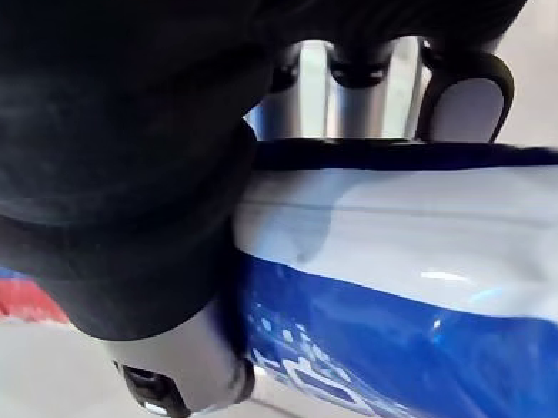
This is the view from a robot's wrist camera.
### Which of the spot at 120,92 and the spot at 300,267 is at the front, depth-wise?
The spot at 120,92.

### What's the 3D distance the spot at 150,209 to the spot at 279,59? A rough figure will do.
Close to 56 mm.

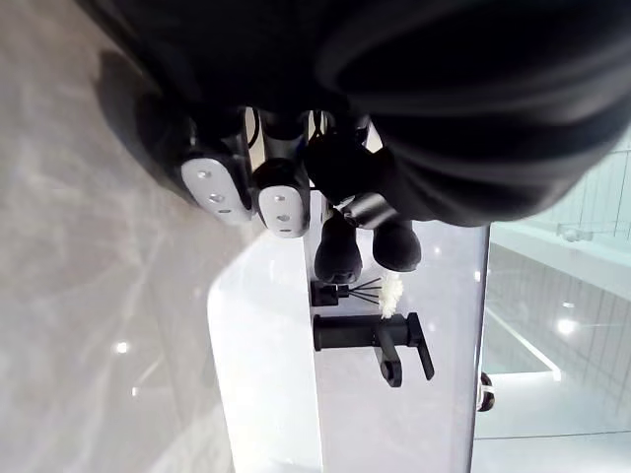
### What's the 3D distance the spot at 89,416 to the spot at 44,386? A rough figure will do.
Close to 17 mm.

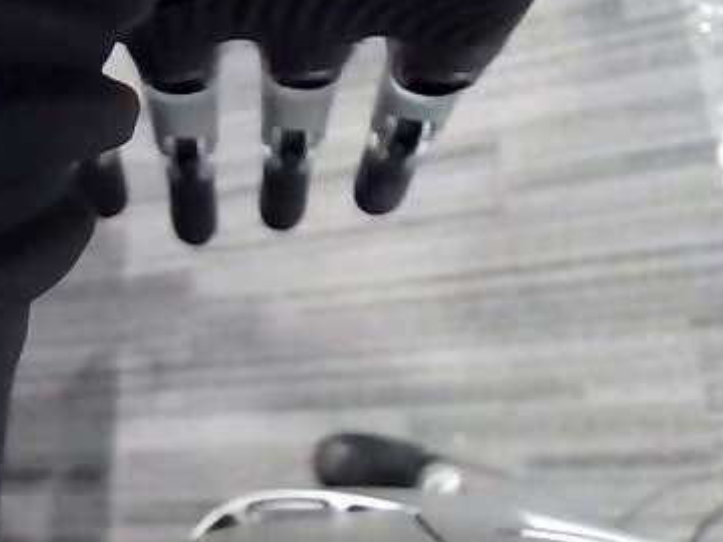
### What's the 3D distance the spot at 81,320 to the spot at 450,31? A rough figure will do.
Close to 644 mm.

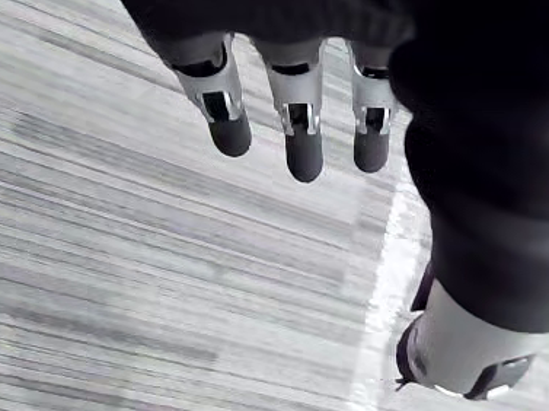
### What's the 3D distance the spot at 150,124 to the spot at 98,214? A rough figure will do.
Close to 118 mm.

